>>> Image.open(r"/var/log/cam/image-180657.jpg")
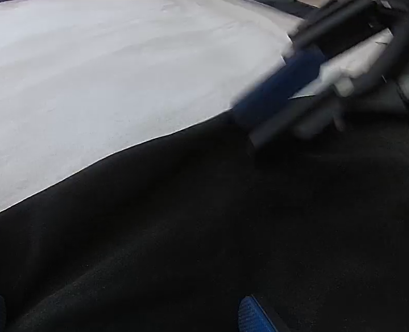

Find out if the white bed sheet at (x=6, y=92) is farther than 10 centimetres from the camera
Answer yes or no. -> yes
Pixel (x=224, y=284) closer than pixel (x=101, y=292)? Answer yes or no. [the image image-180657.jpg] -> no
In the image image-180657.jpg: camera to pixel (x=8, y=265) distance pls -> 9.9 centimetres
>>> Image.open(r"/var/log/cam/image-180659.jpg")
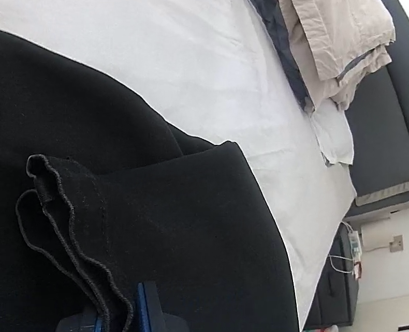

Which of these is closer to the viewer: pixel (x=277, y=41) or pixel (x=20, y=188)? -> pixel (x=20, y=188)
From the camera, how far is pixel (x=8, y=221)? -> 10.9 centimetres
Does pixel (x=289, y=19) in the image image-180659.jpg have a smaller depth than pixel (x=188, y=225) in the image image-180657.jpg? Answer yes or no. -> no
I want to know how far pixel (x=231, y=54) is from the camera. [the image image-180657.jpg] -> 41.3 centimetres
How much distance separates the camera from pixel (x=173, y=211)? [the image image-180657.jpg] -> 13.7 centimetres
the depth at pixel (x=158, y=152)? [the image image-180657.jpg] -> 14.9 centimetres
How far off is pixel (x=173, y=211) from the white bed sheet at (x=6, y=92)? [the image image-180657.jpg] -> 21.1 centimetres
